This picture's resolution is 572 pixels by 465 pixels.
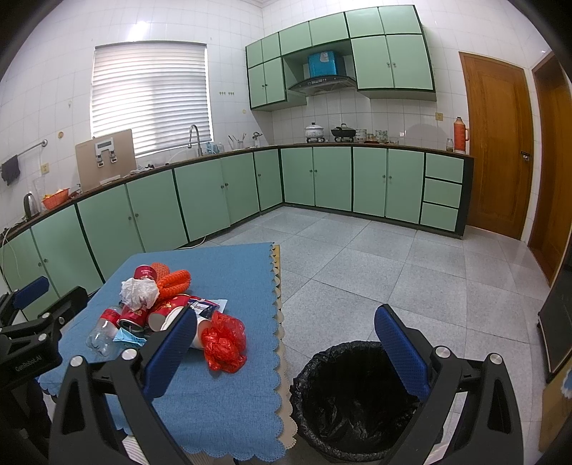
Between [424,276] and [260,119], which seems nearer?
[424,276]

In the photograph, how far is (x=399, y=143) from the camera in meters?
2.049

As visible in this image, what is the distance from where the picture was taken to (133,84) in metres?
1.353

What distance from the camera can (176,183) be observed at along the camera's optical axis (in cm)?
163.4

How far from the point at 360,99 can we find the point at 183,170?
211.2 cm

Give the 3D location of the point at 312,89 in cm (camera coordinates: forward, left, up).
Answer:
(215.5, -31.2, 185.5)

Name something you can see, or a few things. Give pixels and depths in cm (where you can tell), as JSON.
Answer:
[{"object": "black liner", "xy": [358, 397]}, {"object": "red plastic bag", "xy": [223, 342], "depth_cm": 29.6}]

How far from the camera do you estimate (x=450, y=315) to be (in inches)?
34.61

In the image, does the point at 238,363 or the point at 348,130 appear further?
the point at 348,130

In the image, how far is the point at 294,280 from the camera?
4.442 feet

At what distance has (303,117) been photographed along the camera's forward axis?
2666mm

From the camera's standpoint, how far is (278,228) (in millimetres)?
2148

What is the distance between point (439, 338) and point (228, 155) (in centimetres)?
219.1

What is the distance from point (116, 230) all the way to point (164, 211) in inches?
17.61

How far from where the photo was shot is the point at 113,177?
52.02 inches

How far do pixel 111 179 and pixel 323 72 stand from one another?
2439 millimetres

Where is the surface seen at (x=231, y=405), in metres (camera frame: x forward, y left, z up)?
(0.230, 0.075, -0.218)
